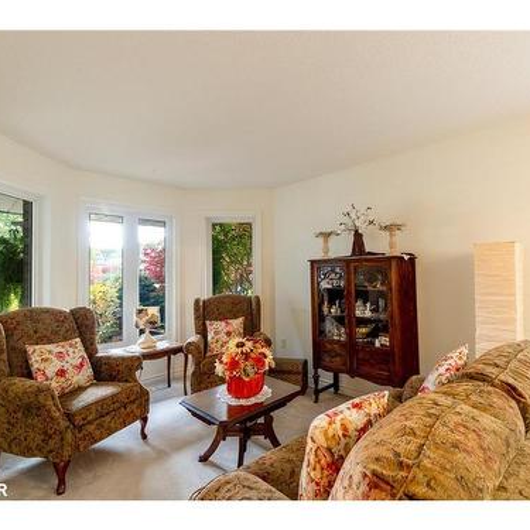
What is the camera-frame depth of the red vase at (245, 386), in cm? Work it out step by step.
Opposite edges: (226, 388), (264, 383)
True size parallel to the image plane ≈ 25.9 cm
Size in pixels = √((264 - 226)² + (388 - 383)²) = 38 px
Focal length ≈ 330 px
Distance = focal length × true size / size in pixels = 330 × 25.9 / 38 = 224.9 cm
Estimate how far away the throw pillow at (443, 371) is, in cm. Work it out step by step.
Opposite edges: (467, 343), (420, 392)
True size parallel to the image plane ≈ 34.3 cm
Size in pixels = √((467 - 420)² + (392 - 343)²) = 68 px
Distance = focal length × true size / size in pixels = 330 × 34.3 / 68 = 166.5 cm
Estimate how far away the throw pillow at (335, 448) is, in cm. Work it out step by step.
Opposite edges: (377, 391), (301, 500)
True size parallel to the image plane ≈ 41.4 cm
Size in pixels = √((377 - 301)² + (500 - 391)²) = 133 px
Distance = focal length × true size / size in pixels = 330 × 41.4 / 133 = 102.7 cm
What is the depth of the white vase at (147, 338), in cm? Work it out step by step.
Opposite edges: (146, 327), (146, 349)
True size parallel to the image plane ≈ 21.2 cm
Size in pixels = 349 - 327 = 22 px
Distance = focal length × true size / size in pixels = 330 × 21.2 / 22 = 318.0 cm
